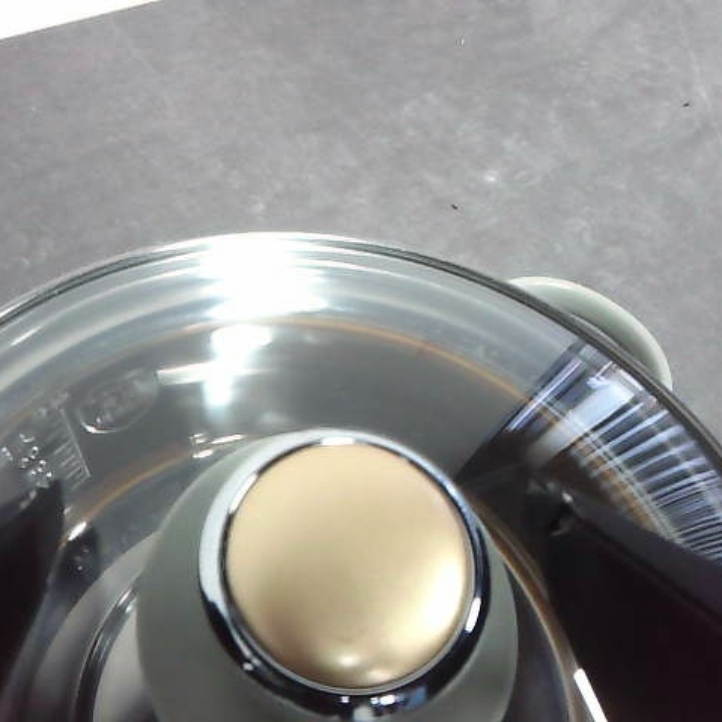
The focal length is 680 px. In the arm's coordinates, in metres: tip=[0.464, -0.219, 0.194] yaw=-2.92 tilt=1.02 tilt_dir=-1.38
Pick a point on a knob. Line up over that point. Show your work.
Knob: pixel (345, 564)
Spot straight below the gripper: (295, 499)
Gap right in the picture: about 0.008 m
Gap up in the picture: about -0.020 m
Picture right, in the arm's axes = (cos(yaw), sin(yaw)) = (cos(-2.92), sin(-2.92)) = (-0.976, -0.220)
Picture up, in the arm's axes = (-sin(yaw), cos(yaw)) = (0.220, -0.976)
Move = gap right * picture right + gap up * picture up = 0.008 * (-0.976, -0.220) + (-0.020) * (0.220, -0.976) = (-0.012, 0.018) m
Target = tip + move = (0.464, -0.219) + (-0.012, 0.018) = (0.452, -0.201) m
Distance to move = sqrt((-0.012)^2 + 0.018^2) = 0.022 m
Lined up already (within 0.02 m)? 0.022 >= 0.02, so no
